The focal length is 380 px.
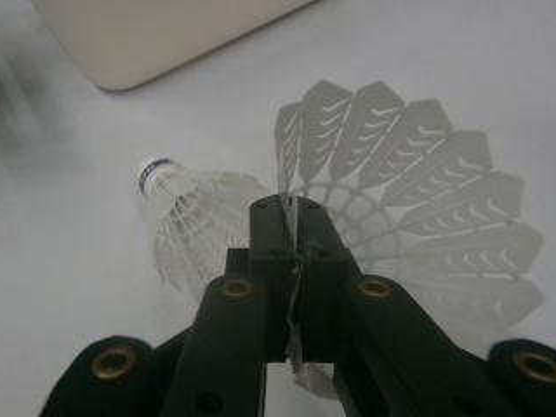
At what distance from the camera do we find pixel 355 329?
66 millimetres

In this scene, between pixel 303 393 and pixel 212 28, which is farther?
pixel 212 28

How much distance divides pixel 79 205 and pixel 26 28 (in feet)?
0.72

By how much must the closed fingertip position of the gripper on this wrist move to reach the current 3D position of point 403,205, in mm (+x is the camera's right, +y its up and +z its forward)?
(46, 7, 27)

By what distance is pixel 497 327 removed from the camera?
0.12 meters

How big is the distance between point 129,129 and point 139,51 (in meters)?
0.05

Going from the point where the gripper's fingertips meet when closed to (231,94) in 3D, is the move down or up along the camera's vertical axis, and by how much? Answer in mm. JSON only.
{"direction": "up", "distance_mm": 88}

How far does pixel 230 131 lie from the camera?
0.820ft

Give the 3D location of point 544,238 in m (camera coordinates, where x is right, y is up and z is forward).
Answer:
(0.137, -0.016, 0.206)

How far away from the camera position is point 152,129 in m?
0.25

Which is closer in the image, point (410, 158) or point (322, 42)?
point (410, 158)

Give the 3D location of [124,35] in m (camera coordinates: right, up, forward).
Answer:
(-0.098, 0.110, 0.232)

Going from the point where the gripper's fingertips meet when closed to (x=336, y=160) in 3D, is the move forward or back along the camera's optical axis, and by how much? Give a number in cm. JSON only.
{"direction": "forward", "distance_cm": 2.4}

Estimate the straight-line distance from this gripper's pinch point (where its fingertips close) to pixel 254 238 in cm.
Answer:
2.6

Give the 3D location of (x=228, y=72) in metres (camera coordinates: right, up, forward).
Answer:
(-0.038, 0.103, 0.281)

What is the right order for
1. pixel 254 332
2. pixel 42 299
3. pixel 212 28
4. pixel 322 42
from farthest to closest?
1. pixel 322 42
2. pixel 212 28
3. pixel 42 299
4. pixel 254 332

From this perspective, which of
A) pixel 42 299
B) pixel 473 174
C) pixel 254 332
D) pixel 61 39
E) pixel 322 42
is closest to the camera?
pixel 254 332

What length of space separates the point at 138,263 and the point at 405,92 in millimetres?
206

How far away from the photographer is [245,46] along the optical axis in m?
0.30

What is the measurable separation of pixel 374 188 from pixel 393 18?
9.01 inches

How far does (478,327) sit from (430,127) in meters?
0.06

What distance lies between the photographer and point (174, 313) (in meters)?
0.18

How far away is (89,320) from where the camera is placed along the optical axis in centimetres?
18.3

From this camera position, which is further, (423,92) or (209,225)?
(423,92)

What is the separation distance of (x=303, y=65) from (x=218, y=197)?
13.4cm

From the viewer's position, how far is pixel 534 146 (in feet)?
0.78

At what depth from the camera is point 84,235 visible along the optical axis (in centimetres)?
20.9
